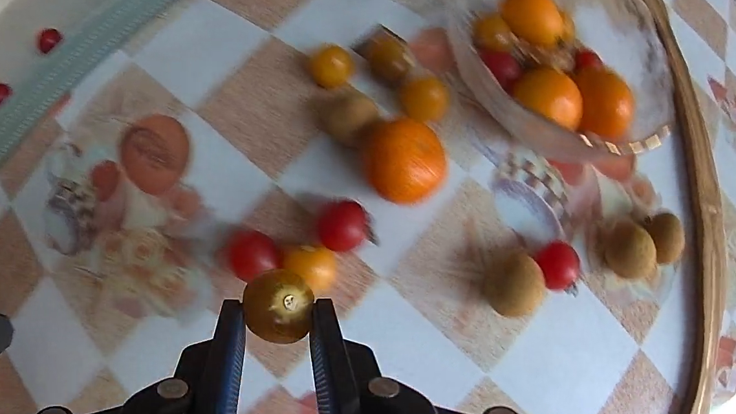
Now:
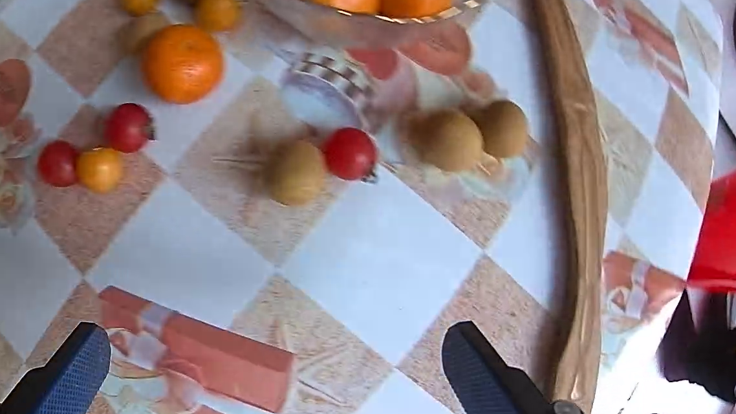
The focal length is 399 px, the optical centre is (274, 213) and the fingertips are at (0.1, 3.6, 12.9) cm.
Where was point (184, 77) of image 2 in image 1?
[413, 179]
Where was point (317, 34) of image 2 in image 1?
[524, 138]
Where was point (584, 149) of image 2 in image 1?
[714, 250]
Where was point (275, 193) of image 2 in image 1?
[501, 306]
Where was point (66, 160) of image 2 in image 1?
[265, 255]
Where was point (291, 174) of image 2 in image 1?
[519, 291]
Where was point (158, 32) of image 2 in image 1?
[380, 124]
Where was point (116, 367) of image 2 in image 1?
out of view
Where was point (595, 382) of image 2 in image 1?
out of view
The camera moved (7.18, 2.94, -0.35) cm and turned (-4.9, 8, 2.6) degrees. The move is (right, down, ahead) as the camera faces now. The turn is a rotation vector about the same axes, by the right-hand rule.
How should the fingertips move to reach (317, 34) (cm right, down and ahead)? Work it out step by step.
In image 1: (524, 138)
Lens distortion: too large to triangulate
Depth ≈ 15.7 cm
Right of the camera ≈ 1.8 cm
Down from the camera ≈ -7.6 cm
Offset = (right, down, depth) - fingertips = (1.8, -7.6, 15.7) - (0.1, 3.6, 12.9) = (1.7, -11.2, 2.8) cm
Between the fingers? no
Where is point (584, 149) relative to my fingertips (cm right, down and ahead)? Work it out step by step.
In image 1: (714, 250)
Lens distortion: too large to triangulate
Depth ≈ 14.8 cm
Right of the camera ≈ 15.0 cm
Down from the camera ≈ -3.1 cm
Offset = (right, down, depth) - fingertips = (15.0, -3.1, 14.8) - (0.1, 3.6, 12.9) = (14.9, -6.7, 1.9) cm
Between the fingers? no
